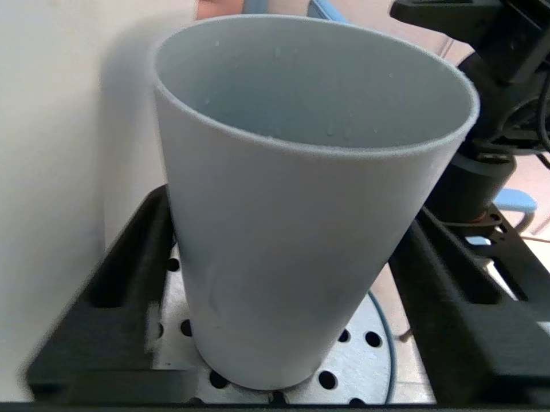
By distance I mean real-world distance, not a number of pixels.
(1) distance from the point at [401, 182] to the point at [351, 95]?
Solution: ~6.0 cm
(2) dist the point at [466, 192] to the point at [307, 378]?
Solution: ~30.3 cm
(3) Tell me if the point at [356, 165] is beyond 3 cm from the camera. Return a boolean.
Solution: true
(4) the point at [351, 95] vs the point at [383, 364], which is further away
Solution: the point at [383, 364]
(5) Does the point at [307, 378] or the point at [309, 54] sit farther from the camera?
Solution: the point at [307, 378]
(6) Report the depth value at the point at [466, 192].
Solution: ~38.5 cm
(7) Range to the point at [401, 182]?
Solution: ~7.2 cm
